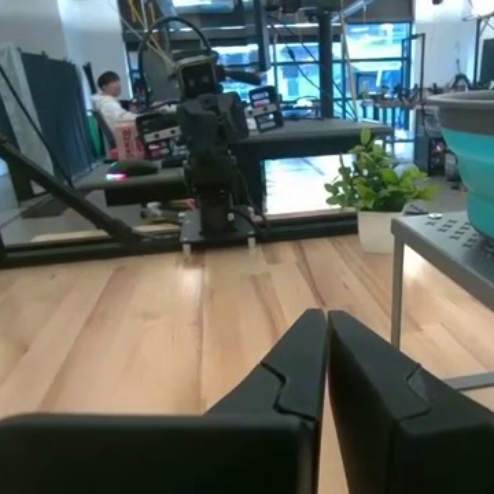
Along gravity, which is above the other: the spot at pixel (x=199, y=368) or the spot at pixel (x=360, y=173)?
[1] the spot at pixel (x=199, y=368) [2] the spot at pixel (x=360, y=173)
[2] the spot at pixel (x=360, y=173)

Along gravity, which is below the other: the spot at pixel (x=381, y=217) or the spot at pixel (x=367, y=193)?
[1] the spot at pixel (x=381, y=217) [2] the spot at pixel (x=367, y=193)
[1] the spot at pixel (x=381, y=217)

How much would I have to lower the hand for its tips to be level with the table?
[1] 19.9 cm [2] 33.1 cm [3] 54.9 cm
[1] 19.9 cm

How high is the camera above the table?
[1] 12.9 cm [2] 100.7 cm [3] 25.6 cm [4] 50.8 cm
[3] 25.6 cm

